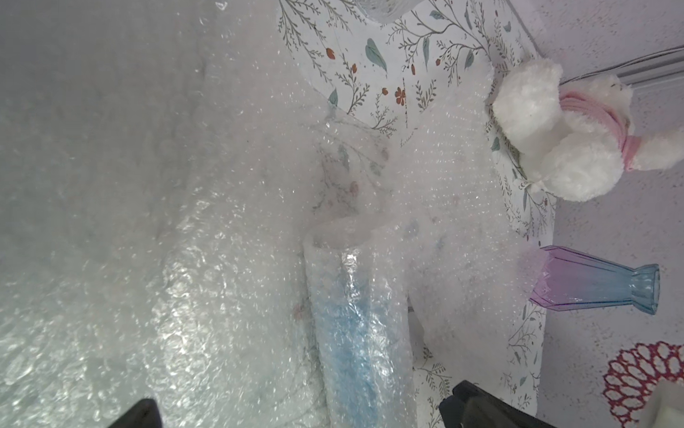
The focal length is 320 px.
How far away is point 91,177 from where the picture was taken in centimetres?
15.0

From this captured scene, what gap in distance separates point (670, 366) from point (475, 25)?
593 millimetres

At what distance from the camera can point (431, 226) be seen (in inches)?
13.69

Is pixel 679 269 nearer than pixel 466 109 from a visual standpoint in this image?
No

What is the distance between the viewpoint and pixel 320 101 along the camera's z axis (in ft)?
0.816

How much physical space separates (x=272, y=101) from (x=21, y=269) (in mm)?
163

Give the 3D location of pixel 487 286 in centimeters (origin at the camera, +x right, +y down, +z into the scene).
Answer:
(18.9, 9.1, 43.1)

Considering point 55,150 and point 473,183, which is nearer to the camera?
point 55,150

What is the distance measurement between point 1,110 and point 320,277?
0.590ft

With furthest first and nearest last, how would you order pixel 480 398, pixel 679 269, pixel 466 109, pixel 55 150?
pixel 679 269
pixel 466 109
pixel 55 150
pixel 480 398

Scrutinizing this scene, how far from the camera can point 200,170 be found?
18.6 centimetres

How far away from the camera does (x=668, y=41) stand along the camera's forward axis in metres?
0.604

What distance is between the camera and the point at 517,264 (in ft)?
1.626

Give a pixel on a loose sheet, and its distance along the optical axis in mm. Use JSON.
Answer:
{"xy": [56, 200], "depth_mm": 140}

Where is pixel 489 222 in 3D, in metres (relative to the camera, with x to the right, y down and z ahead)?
(0.192, 0.012, 0.435)

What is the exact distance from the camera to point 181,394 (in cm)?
17.4

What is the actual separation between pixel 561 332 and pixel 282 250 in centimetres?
66.9

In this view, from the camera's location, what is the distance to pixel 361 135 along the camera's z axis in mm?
278
